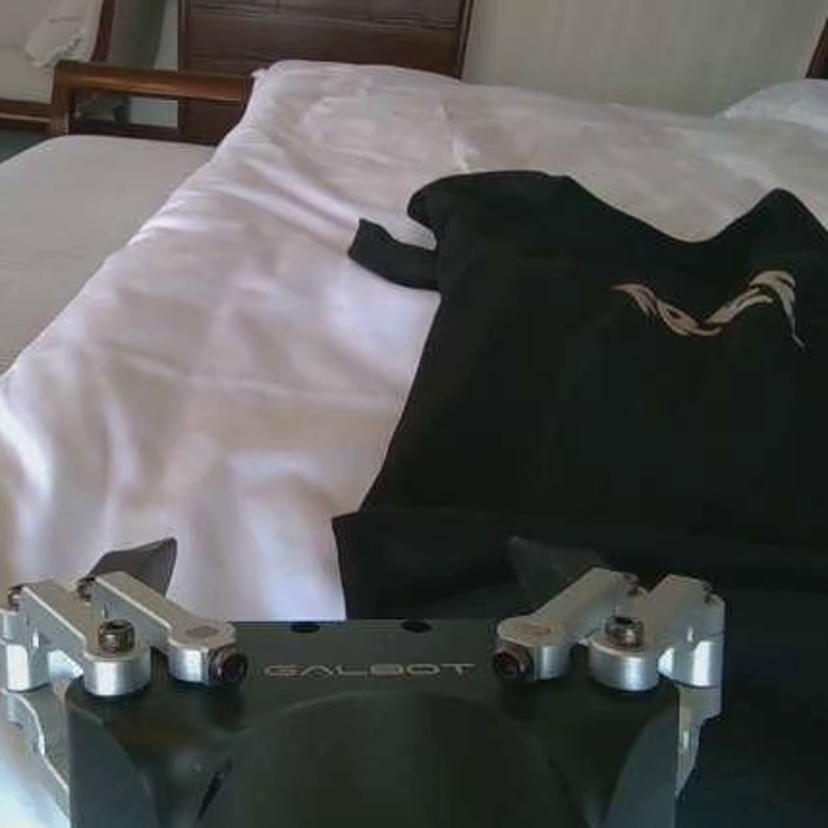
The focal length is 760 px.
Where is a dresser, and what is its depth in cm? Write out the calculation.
Position in the image: (259, 4)
Endpoints: (180, 7), (469, 16)
Apparent span = √((469 - 180)² + (16 - 7)²) = 289 px
Real span ≈ 112.3 cm
Distance from the camera = focal length × real span / apparent span = 760 × 112.3 / 289 = 295.3 cm
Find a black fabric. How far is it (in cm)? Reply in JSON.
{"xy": [655, 400], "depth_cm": 37.4}
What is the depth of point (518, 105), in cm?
130.7
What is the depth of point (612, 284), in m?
0.504
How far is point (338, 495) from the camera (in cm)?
32.8
